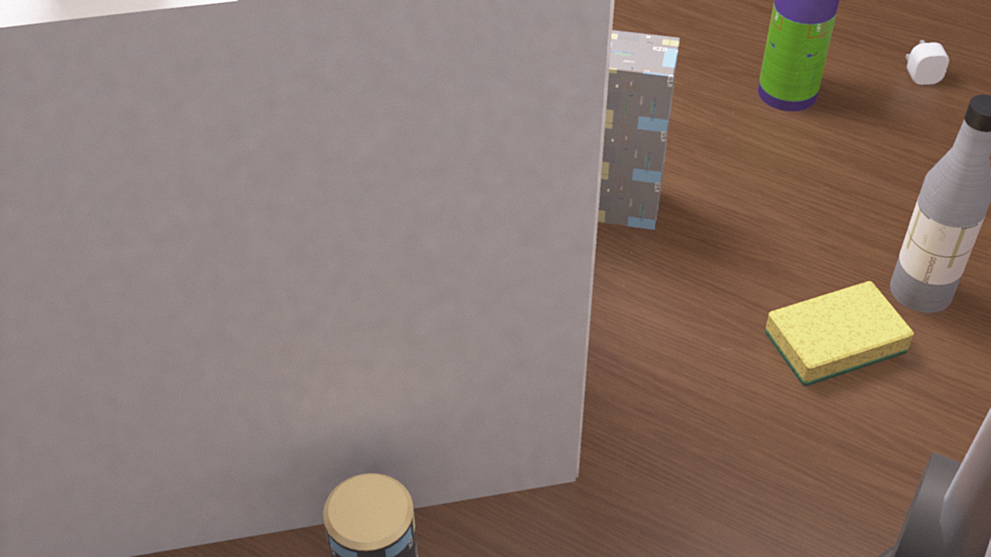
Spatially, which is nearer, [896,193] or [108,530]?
[108,530]

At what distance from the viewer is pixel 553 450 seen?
3.356ft

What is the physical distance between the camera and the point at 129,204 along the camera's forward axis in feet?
2.45

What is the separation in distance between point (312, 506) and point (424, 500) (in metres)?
0.09

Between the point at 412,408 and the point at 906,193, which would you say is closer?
the point at 412,408

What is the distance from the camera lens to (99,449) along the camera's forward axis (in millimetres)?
908

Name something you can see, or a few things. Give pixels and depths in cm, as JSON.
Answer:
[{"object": "plug", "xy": [927, 63], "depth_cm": 141.6}, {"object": "bottle", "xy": [947, 216], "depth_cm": 110.5}]

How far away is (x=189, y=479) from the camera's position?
37.58 inches

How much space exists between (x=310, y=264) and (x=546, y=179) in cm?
16.5

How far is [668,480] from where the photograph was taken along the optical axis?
3.486ft

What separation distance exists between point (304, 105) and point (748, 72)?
2.810ft

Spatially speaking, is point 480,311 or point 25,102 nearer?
point 25,102

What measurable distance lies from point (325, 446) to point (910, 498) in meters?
0.50

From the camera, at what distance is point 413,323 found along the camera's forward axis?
2.873 feet

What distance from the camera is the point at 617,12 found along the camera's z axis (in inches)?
60.75

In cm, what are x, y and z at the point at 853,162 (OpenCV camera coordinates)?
(39.1, -12.7, 134.6)

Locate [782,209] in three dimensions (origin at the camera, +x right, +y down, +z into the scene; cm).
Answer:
(30.2, -7.3, 129.5)

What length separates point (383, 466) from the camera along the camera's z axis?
99.2 cm
